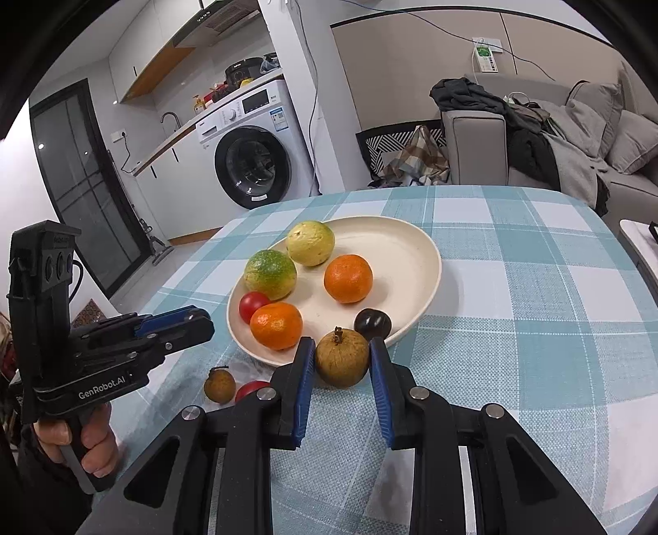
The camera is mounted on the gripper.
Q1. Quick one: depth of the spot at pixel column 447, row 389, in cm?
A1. 13.7 cm.

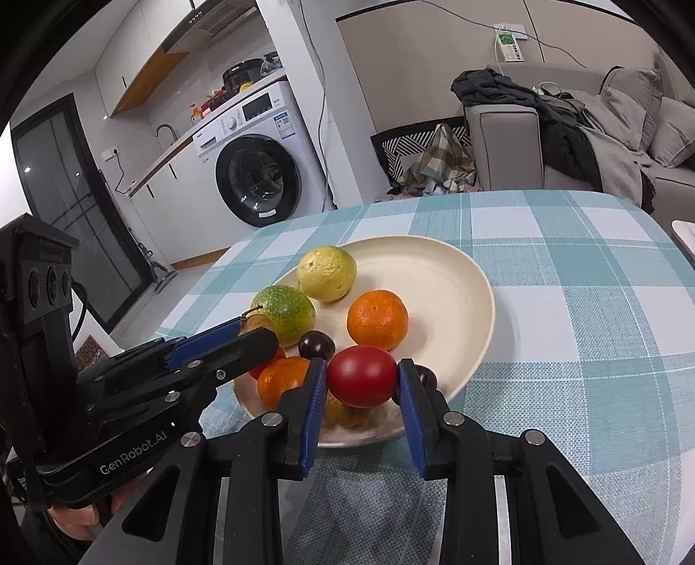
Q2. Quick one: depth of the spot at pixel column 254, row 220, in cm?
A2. 127.9 cm.

